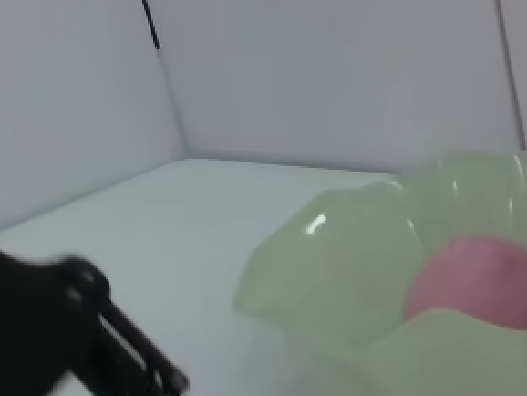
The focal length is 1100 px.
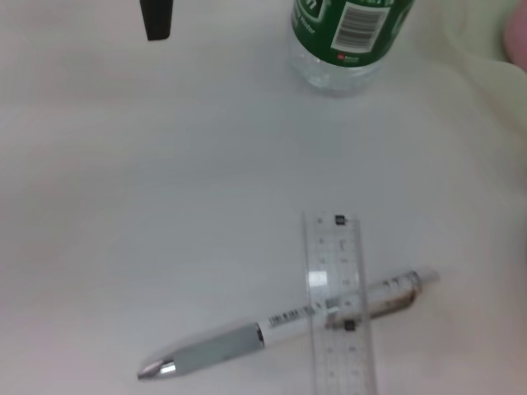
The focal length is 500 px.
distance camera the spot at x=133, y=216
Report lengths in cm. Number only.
24.8
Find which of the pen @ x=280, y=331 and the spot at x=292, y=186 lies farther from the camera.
spot at x=292, y=186
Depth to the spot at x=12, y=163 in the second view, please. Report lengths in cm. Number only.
25.0
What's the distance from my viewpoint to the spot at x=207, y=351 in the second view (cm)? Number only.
22.2
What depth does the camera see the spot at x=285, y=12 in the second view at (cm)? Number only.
31.3
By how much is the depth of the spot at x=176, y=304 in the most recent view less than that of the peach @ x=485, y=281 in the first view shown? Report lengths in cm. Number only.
20.8
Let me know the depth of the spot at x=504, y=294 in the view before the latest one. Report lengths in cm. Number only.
43.9
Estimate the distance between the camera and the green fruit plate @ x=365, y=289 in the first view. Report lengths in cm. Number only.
52.0
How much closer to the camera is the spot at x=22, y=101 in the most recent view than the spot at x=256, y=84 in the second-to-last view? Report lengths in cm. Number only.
62.3
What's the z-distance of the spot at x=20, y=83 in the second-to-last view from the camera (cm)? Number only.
92.7
